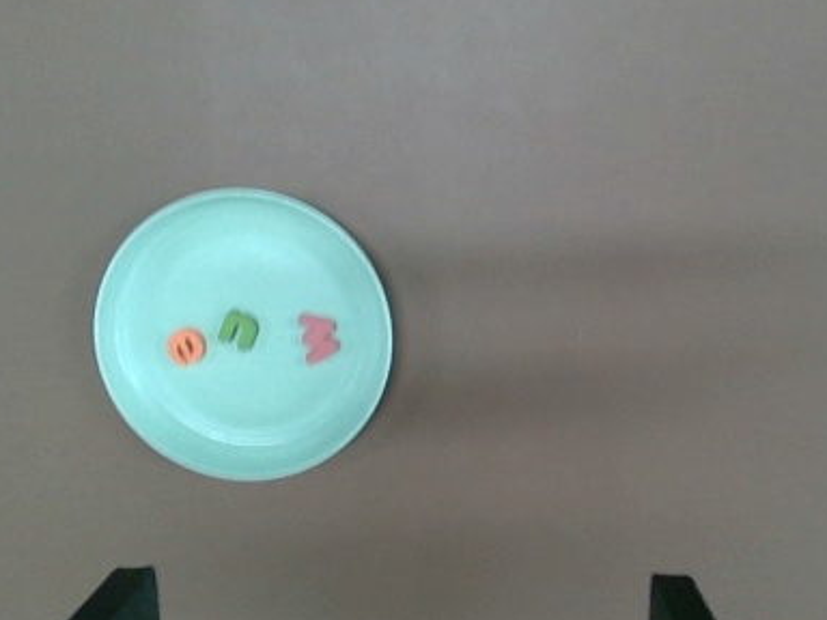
Question: Checking: how far is the blue plate from my camera right now? (in m) Answer in a sentence.
Answer: The distance from the camera to the blue plate comes out to 0.571 m.

Question: Quick check: width of the blue plate? (in m) Tell me briefly.
Answer: The breadth of the blue plate is about 0.196 m.

